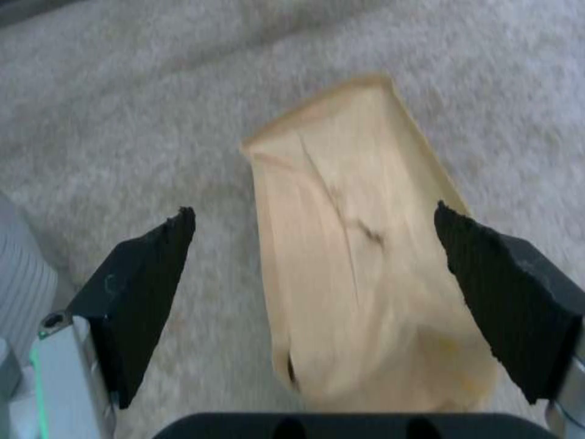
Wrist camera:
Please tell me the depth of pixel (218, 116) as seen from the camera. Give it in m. 0.321 m
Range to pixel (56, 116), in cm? 38.8 cm
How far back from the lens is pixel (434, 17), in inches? 13.2 in
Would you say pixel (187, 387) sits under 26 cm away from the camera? Yes
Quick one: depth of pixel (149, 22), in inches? 19.2 in
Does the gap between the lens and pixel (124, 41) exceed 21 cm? Yes
